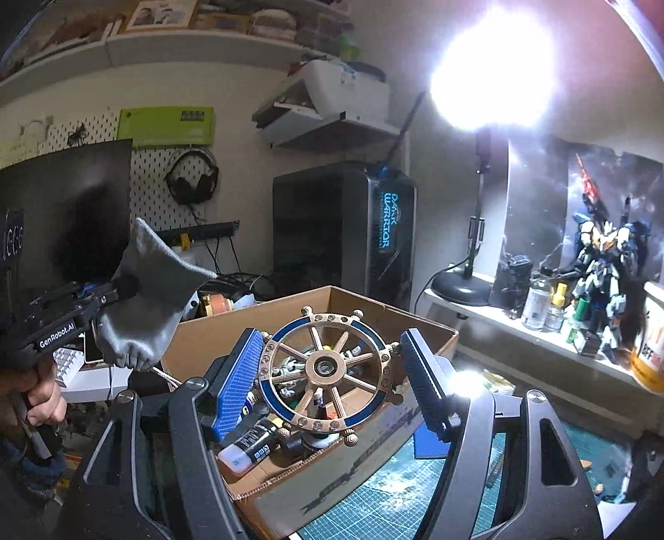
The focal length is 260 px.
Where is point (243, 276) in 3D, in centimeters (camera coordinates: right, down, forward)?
(-34.3, 3.3, 98.2)

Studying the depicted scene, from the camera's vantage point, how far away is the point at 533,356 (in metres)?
0.39

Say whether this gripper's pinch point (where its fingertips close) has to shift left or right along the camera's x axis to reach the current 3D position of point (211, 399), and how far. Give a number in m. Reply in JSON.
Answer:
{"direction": "left", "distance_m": 0.041}

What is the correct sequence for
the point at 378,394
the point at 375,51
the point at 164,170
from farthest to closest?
the point at 164,170 > the point at 375,51 > the point at 378,394

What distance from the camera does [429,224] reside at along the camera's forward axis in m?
0.66

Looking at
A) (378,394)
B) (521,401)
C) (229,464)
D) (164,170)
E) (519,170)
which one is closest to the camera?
(521,401)

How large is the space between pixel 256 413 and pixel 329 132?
68.2 centimetres

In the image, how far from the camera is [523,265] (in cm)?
36.5

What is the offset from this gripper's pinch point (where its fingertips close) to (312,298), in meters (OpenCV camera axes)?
(-0.034, 0.020, 0.346)

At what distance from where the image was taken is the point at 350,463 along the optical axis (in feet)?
0.61

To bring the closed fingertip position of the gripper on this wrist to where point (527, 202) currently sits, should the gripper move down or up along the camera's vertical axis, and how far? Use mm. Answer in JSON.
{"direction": "up", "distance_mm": 165}

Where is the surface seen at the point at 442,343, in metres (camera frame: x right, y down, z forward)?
(0.166, 0.112, 0.343)

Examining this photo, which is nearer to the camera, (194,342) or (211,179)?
(194,342)

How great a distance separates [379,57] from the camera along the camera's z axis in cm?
60.6

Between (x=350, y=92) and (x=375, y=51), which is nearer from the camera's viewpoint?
(x=350, y=92)

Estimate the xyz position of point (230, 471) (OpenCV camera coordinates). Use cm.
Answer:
(-11.6, 23.9, 21.4)

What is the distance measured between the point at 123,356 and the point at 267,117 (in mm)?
676

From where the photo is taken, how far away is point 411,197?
23.46 inches

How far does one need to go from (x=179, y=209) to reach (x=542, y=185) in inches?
42.61

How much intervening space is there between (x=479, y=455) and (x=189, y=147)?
1.02m

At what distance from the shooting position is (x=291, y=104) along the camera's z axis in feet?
1.82

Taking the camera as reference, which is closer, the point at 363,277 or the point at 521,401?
the point at 521,401

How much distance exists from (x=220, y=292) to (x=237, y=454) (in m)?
0.61

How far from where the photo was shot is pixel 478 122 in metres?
0.43

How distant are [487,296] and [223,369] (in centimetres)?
51.3

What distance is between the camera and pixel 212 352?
0.35 meters

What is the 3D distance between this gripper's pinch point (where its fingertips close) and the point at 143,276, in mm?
170
